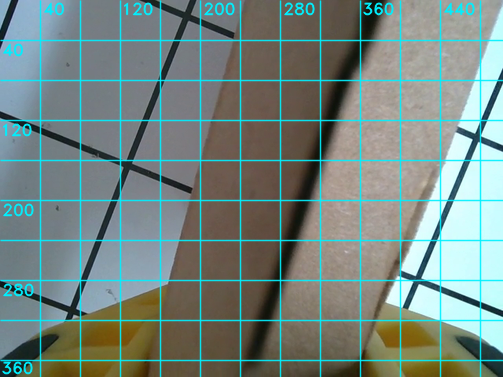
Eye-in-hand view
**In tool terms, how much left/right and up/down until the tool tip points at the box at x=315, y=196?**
right: 0.9 cm and up: 5.0 cm

